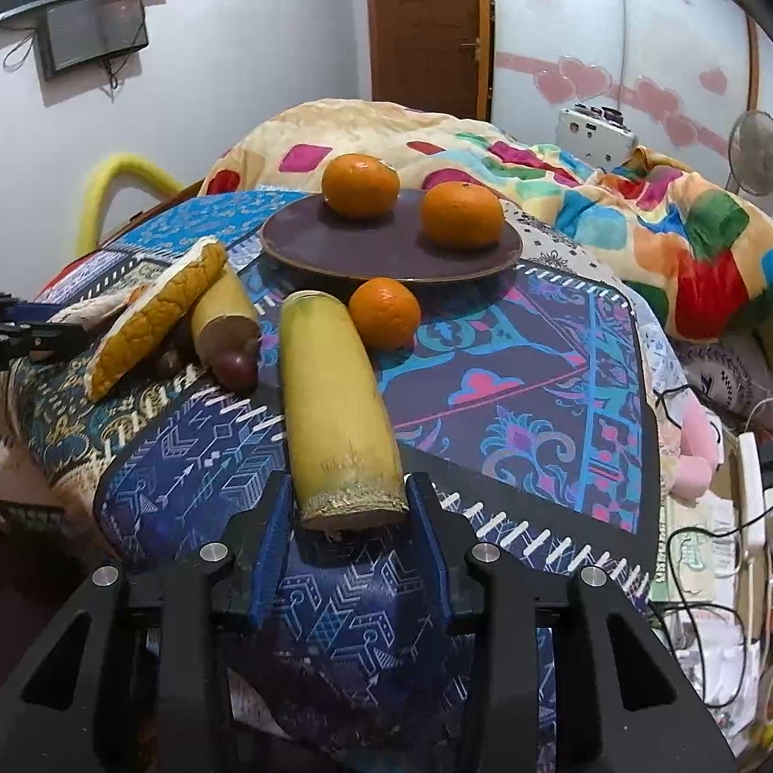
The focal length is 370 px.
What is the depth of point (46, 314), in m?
0.205
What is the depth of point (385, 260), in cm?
24.2
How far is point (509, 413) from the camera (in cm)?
15.8
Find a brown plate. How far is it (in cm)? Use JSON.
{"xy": [308, 237], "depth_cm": 26.8}
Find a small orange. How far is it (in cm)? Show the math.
Pixel: (384, 310)
Endpoints: (376, 278), (395, 349)
Size in the image = √((395 - 376)² + (349 - 278)²) = 73 px
Physical size ≈ 3.6 cm
Distance = focal length × physical size / size in the image = 370 × 3.6 / 73 = 18.2 cm
